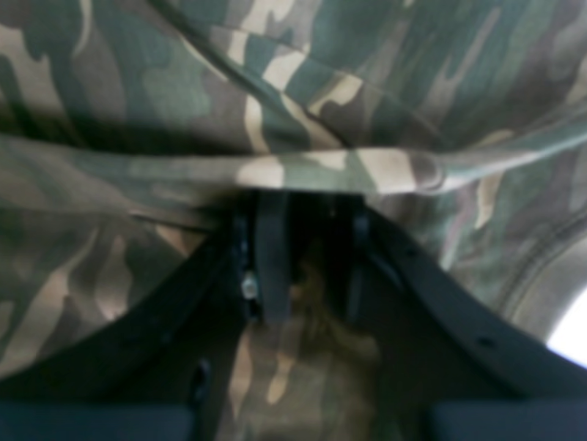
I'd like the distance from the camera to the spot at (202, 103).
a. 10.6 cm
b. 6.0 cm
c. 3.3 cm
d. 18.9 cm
a
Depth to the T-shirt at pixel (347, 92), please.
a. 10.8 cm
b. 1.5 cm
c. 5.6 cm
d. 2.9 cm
a
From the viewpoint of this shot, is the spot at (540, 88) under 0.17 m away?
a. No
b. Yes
b
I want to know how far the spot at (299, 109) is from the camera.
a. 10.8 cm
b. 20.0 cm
a
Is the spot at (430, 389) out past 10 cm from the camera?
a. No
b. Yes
a
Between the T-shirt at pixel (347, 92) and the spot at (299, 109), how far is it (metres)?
0.016 m
